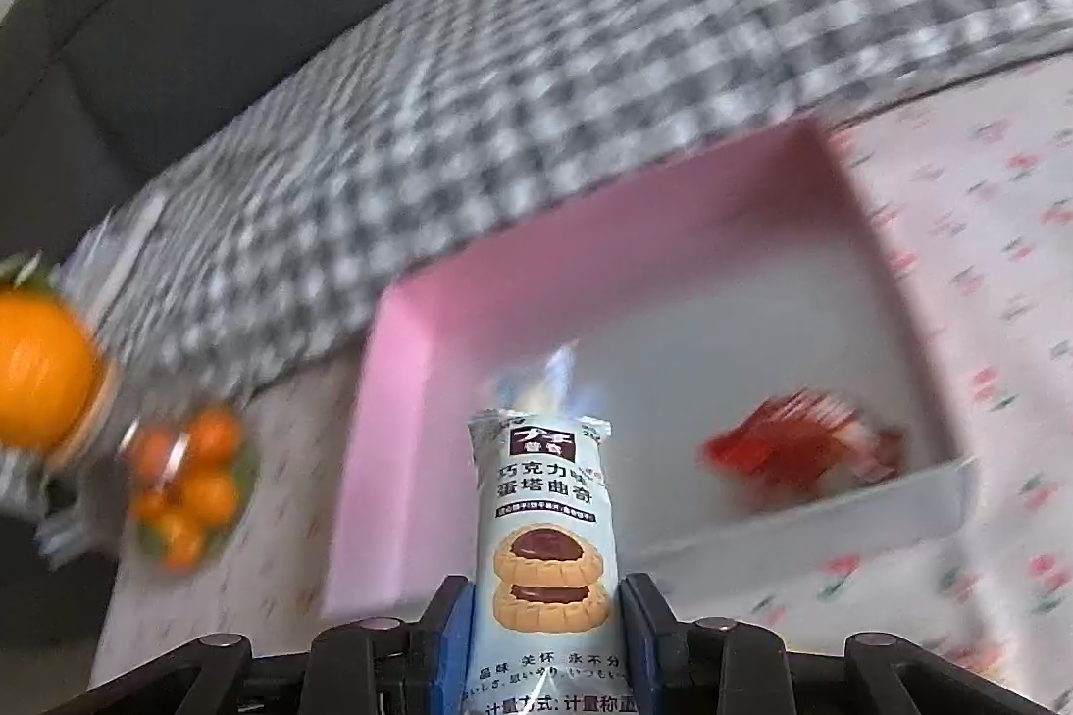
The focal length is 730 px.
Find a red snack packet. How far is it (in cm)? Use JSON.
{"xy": [804, 434], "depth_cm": 22.9}
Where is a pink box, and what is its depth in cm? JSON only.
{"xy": [723, 279], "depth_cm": 33.1}
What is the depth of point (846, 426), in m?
0.222
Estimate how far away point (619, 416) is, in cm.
32.1
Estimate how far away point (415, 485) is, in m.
0.360
